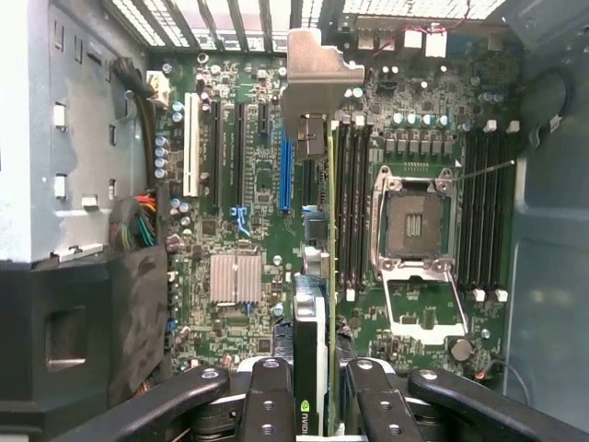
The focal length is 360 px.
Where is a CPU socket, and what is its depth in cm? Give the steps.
Position in the image: (409, 216)
Opposite edges: (410, 177), (423, 343)
Span in the image = √((423 − 410)² + (343 − 177)²) = 167 px
Real span ≈ 14.0 cm
Depth = focal length × real span / span in the image = 360 × 14.0 / 167 = 30.2 cm
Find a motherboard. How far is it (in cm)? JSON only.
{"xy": [240, 184], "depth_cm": 31.2}
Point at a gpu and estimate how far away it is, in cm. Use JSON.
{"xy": [311, 317], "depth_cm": 12.3}
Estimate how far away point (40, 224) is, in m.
0.184
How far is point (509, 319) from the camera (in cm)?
32.7
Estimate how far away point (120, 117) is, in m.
0.265
